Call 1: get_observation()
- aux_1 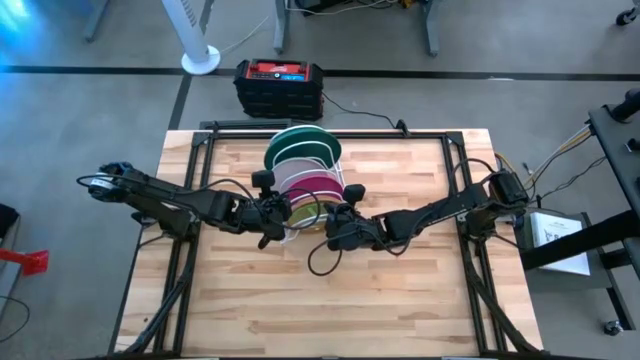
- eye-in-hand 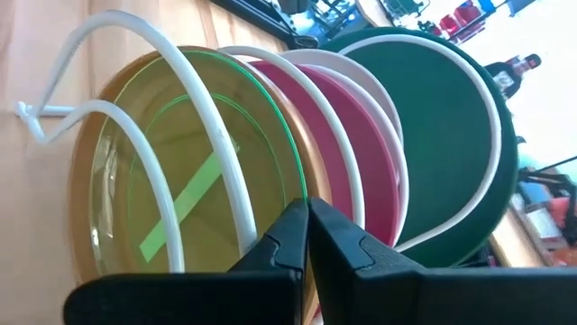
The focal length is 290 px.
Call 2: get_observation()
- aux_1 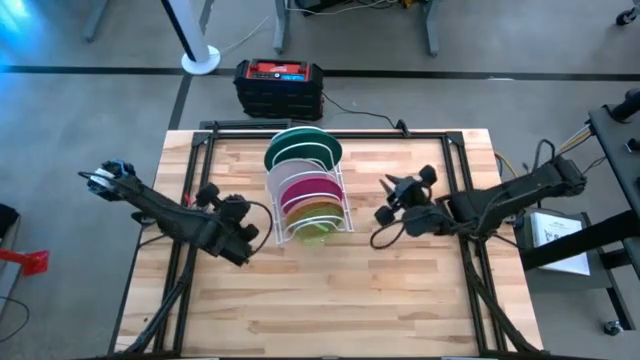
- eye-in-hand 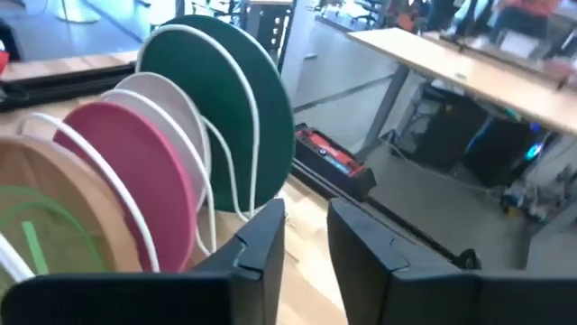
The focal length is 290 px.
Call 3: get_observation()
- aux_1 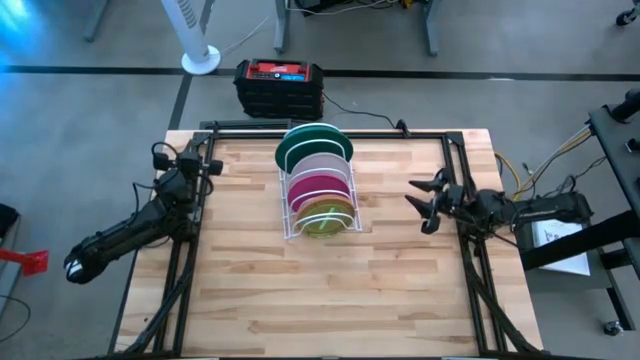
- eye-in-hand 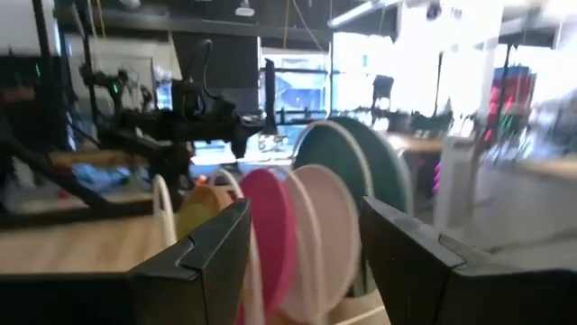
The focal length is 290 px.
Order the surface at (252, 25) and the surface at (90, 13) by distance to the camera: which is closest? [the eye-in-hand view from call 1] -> surface at (90, 13)
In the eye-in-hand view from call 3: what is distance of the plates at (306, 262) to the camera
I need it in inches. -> 12.9
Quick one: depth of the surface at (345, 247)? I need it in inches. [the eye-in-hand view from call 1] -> 2.7
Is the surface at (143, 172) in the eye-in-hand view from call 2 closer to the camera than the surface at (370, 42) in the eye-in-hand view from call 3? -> yes
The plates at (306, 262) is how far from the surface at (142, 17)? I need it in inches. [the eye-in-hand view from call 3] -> 205.5
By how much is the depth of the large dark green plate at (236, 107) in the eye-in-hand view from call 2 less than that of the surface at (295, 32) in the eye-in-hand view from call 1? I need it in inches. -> 11.2
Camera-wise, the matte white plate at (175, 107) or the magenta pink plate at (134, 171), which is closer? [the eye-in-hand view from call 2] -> magenta pink plate
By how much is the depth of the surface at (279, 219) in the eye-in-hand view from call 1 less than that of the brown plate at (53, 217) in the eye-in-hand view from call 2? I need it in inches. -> 6.0
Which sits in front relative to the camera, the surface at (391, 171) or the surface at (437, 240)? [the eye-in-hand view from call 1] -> surface at (391, 171)
